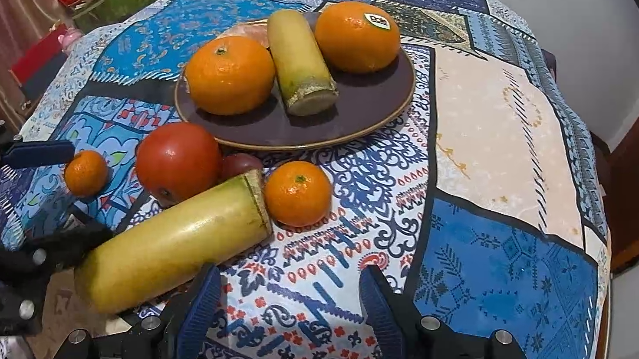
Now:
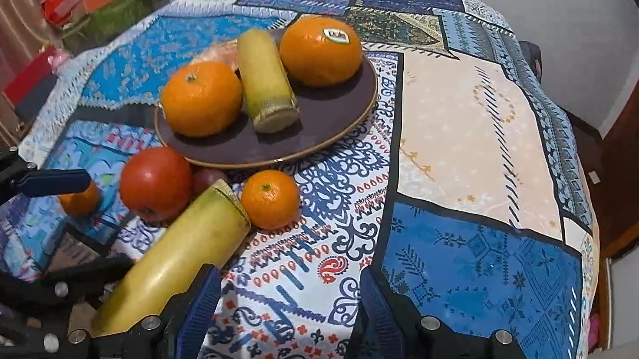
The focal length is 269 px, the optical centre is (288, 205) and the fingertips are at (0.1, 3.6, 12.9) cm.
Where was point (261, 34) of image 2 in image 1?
[295, 14]
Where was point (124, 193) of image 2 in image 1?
[141, 172]
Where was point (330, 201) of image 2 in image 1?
[370, 192]
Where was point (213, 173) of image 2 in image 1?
[242, 154]
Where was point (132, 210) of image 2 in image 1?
[147, 192]
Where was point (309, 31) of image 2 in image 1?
[348, 14]
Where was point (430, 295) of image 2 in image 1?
[467, 296]
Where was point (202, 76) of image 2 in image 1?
[233, 49]
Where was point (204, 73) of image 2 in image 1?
[235, 46]
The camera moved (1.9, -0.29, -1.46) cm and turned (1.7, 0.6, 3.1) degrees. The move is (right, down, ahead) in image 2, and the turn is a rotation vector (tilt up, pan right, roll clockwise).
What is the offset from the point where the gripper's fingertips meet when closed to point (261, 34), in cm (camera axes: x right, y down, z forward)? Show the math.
In image 1: (295, 14)
Lens distortion: too large to triangulate
Estimated depth ≈ 20.4 cm
Right of the camera ≈ -2.4 cm
Down from the camera ≈ -15.2 cm
Offset = (right, down, depth) - fingertips = (-2.4, -15.2, 20.4) - (0.1, 3.6, 12.9) = (-2.5, -18.8, 7.5) cm
Would the fingertips close on that exact spot? no
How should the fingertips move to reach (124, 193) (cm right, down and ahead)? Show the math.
In image 1: (141, 172)
Lens distortion: too large to triangulate
Estimated depth ≈ 14.8 cm
Right of the camera ≈ -10.4 cm
Down from the camera ≈ -0.8 cm
Offset = (right, down, depth) - fingertips = (-10.4, -0.8, 14.8) - (0.1, 3.6, 12.9) = (-10.5, -4.4, 1.9) cm
Would the fingertips close on that exact spot? no
